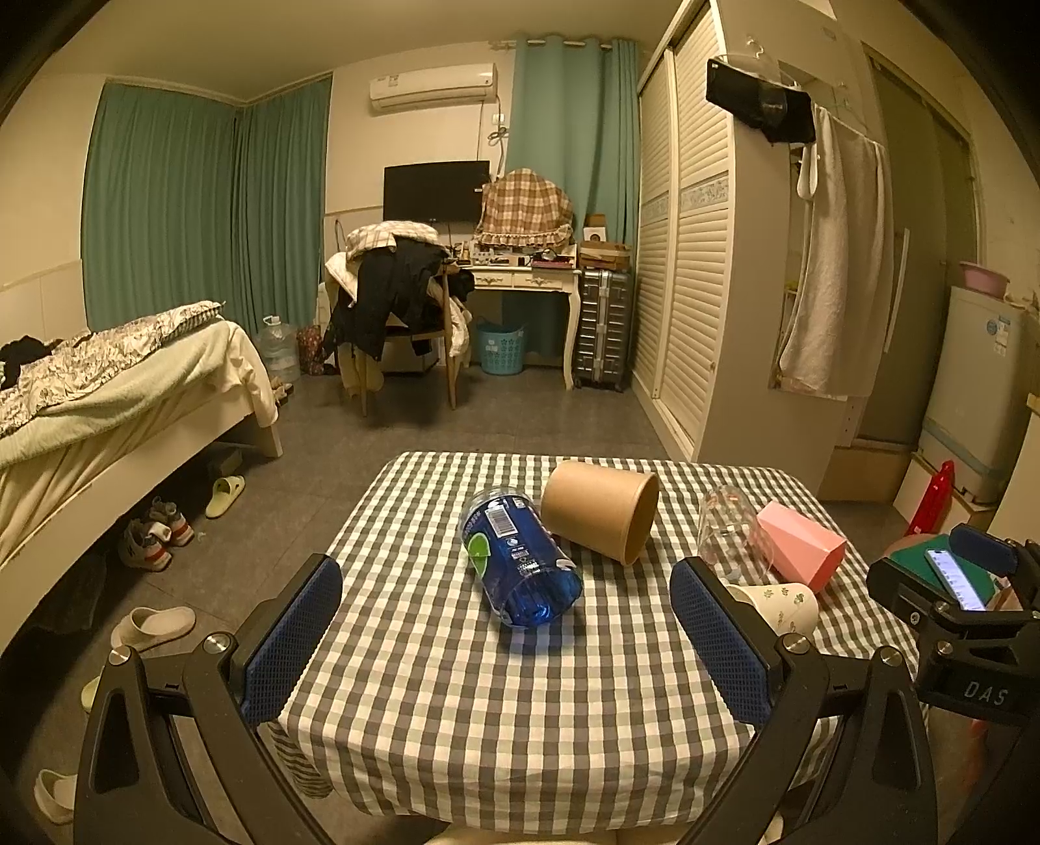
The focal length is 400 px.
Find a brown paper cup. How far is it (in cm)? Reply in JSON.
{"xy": [604, 509], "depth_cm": 32.2}
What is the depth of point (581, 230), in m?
2.312
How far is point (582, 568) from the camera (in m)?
0.348
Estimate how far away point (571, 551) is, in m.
0.368
